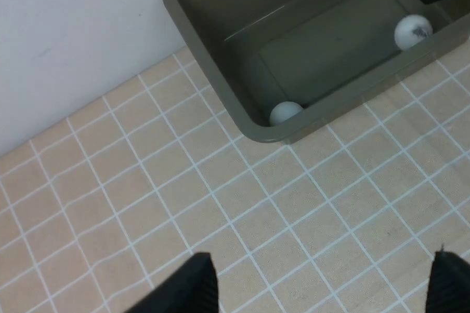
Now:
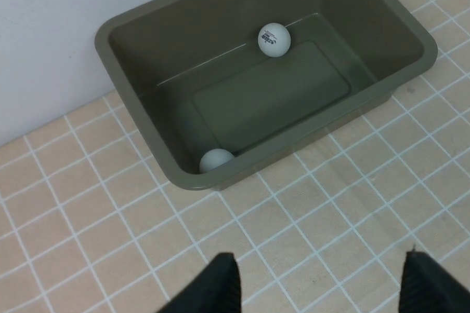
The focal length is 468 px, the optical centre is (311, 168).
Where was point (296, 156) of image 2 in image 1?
[366, 106]
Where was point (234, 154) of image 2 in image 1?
[303, 106]
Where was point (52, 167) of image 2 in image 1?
[131, 126]
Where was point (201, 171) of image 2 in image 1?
[271, 123]
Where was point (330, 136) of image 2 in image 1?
[402, 84]
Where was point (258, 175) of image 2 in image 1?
[328, 127]
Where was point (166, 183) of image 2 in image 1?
[238, 138]
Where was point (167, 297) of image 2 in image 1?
[245, 248]
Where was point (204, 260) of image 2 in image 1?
[278, 212]
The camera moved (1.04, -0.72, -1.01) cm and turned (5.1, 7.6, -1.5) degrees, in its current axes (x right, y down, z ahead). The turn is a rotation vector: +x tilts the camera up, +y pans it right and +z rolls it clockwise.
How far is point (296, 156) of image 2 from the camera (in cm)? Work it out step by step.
Same point in image 1: (366, 106)
Lens distortion: small
Corrected for the turn = (366, 106) rotated by (-5.1, -7.6, 1.5) degrees = (304, 149)
Parallax in x = 304 − 296 = 8 px, too small to triangulate
Depth ≈ 53.5 cm
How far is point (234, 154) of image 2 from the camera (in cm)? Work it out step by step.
Same point in image 1: (303, 106)
Lens distortion: small
Corrected for the turn = (303, 106) rotated by (-5.1, -7.6, 1.5) degrees = (242, 147)
Parallax in x = 242 − 234 = 8 px, too small to triangulate
Depth ≈ 52.8 cm
